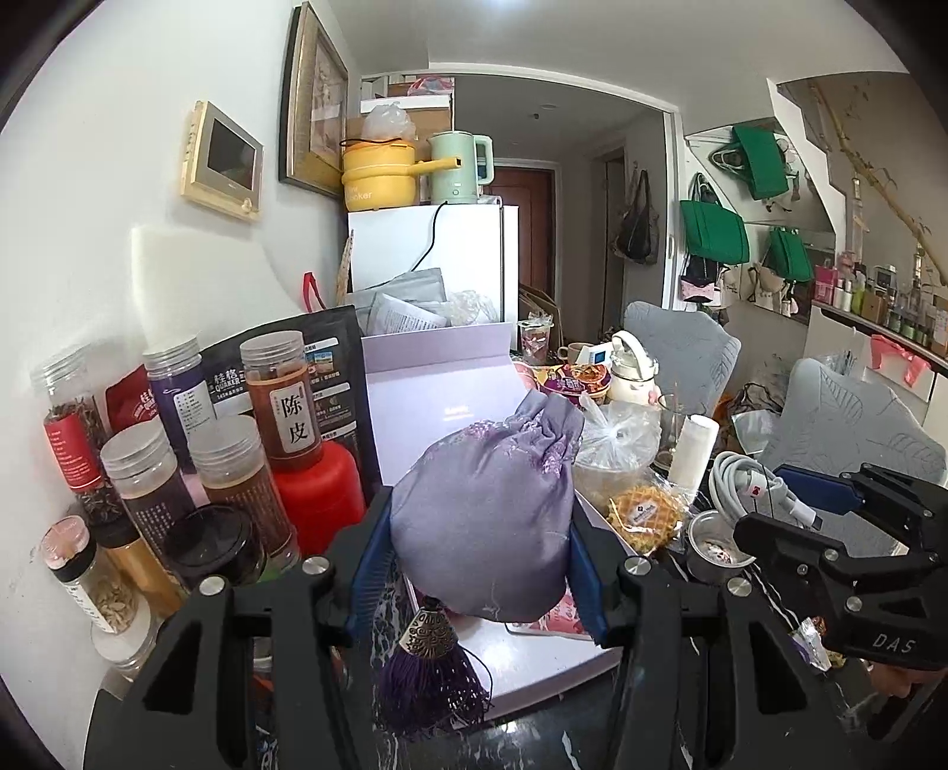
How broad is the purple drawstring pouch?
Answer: 5.3 cm.
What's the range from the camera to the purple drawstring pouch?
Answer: 9.4 cm.
